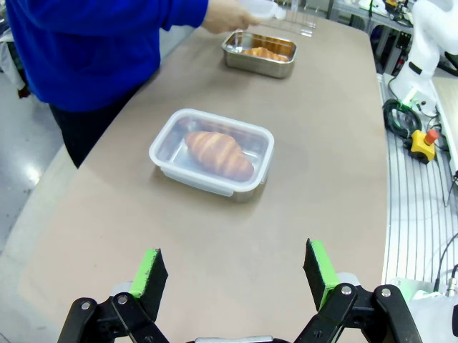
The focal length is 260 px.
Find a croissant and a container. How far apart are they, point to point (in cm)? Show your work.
Croissant: pixel (215, 150), depth ≈ 43.7 cm
Container: pixel (170, 153), depth ≈ 46.4 cm
Difference across the image ≈ 8.4 cm
Depth difference = 46.4 − 43.7 = 2.7 cm
Total distance = √(difference across the image² + depth difference²) = √(8.4² + 2.7²) = 8.8 cm
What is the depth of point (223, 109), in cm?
55.6
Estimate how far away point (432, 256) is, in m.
0.496
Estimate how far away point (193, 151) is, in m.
0.461
